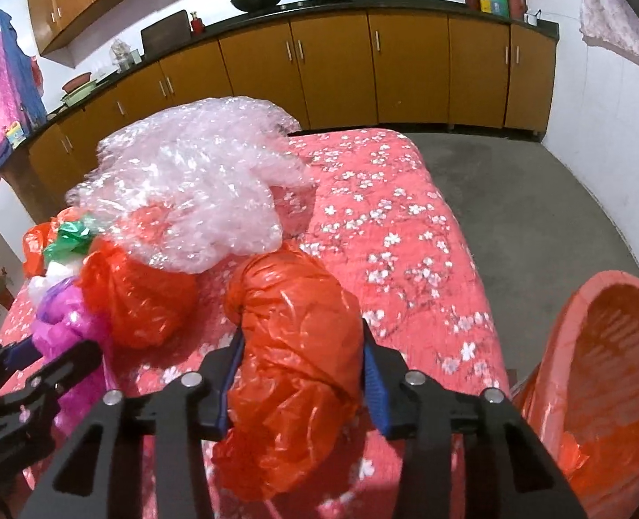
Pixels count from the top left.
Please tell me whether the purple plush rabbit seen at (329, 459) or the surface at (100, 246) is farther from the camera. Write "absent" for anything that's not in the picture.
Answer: absent
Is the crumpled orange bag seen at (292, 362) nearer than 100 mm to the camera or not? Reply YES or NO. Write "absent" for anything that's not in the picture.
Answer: YES
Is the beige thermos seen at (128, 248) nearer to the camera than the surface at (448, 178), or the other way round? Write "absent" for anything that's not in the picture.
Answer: absent
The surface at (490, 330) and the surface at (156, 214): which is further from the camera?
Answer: Of the pair the surface at (490, 330) and the surface at (156, 214), the one farther out is the surface at (490, 330).
